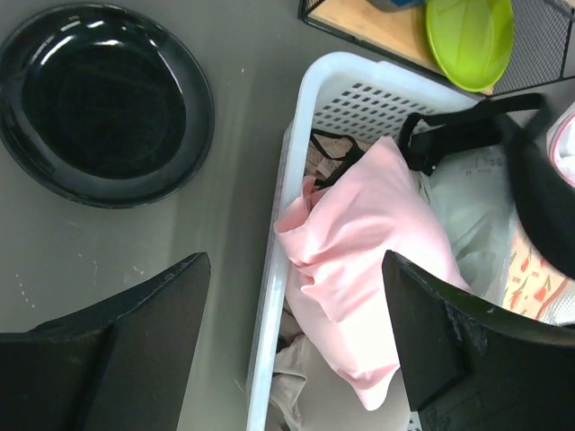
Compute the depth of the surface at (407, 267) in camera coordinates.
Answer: 4.8 inches
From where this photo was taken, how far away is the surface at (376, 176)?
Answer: 10.8 inches
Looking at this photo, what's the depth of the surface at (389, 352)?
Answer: 9.4 inches
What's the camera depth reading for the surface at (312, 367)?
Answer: 11.7 inches
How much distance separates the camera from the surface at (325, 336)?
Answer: 9.1 inches
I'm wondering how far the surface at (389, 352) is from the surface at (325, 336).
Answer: 1.9 inches
